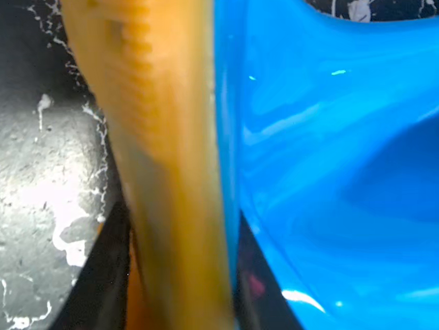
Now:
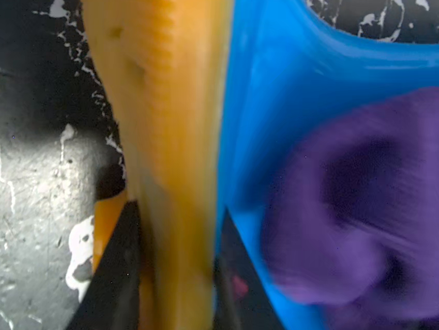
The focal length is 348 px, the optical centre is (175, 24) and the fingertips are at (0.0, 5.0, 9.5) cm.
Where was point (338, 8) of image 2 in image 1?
out of view
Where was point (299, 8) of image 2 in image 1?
out of view
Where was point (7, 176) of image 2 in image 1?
out of view
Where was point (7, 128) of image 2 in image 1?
out of view
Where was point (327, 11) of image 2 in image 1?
out of view
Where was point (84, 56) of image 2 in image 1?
[55, 28]
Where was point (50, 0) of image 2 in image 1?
out of view
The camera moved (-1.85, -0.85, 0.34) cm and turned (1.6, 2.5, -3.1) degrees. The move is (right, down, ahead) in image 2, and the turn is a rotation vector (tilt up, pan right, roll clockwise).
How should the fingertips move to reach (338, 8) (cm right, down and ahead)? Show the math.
Same point in image 1: out of view, so can't triangulate
Depth ≈ 16.2 cm
Right of the camera = (x − centre x) × depth ÷ focal length = (338 − 175) × 16.2 ÷ 348 = 7.6 cm
Down from the camera = (y − centre y) × depth ÷ focal length = (8 − 24) × 16.2 ÷ 348 = -0.7 cm
From the fingertips = (right, down, depth) − fingertips = (7.6, -0.7, 16.2) − (0.0, 5.0, 9.5) = (7.6, -5.7, 6.7) cm
Would closing now pinch that exact spot? no
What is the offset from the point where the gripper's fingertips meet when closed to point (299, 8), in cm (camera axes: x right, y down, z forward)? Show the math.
Same point in image 1: out of view, so can't triangulate
Depth ≈ 15.5 cm
Right of the camera = (x − centre x) × depth ÷ focal length = (299 − 175) × 15.5 ÷ 348 = 5.5 cm
Down from the camera = (y − centre y) × depth ÷ focal length = (8 − 24) × 15.5 ÷ 348 = -0.7 cm
From the fingertips = (right, down, depth) − fingertips = (5.5, -0.7, 15.5) − (0.0, 5.0, 9.5) = (5.5, -5.7, 6.0) cm
Would closing now pinch that exact spot? no
